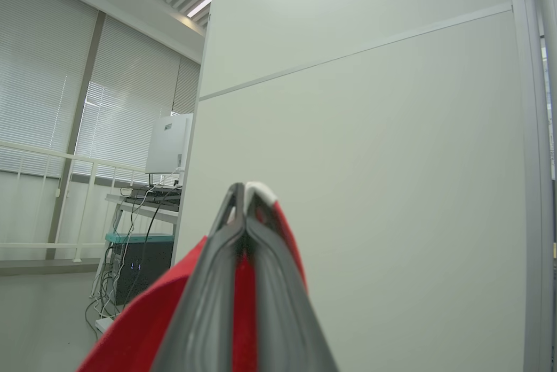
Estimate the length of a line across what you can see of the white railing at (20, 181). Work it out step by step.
Physical span ≈ 81.2 cm
Opposite edges: (10, 247), (26, 145)
Apparent span = sqrt((26 - 10)^2 + (247 - 145)^2) = 103 px
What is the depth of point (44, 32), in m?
2.14
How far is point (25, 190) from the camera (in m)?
2.07
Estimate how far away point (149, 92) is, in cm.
279.4
